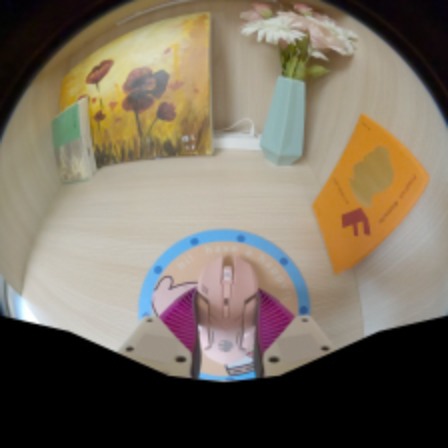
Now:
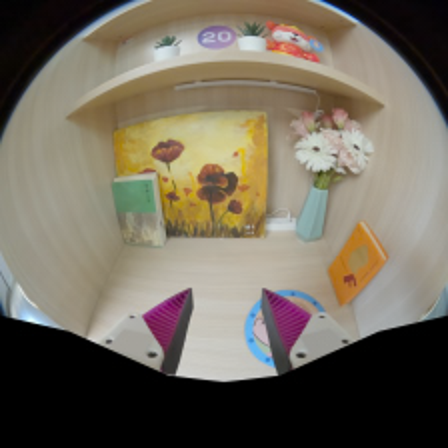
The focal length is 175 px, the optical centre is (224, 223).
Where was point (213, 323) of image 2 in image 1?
[103, 275]
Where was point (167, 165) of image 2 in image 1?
[96, 85]
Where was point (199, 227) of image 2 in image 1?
[126, 146]
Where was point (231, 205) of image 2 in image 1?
[160, 110]
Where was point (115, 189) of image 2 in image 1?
[53, 126]
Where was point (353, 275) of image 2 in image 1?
[362, 210]
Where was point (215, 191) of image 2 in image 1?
[141, 96]
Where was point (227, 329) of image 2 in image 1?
[118, 288]
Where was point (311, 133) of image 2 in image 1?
[266, 18]
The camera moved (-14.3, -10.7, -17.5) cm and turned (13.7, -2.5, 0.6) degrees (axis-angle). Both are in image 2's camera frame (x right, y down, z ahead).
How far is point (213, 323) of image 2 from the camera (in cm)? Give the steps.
Match in image 1: (103, 275)
Lens distortion: too large to triangulate
Estimated depth ≈ 36.3 cm
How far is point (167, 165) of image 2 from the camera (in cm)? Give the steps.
Match in image 1: (96, 85)
Lens distortion: too large to triangulate
Estimated depth ≈ 48.7 cm
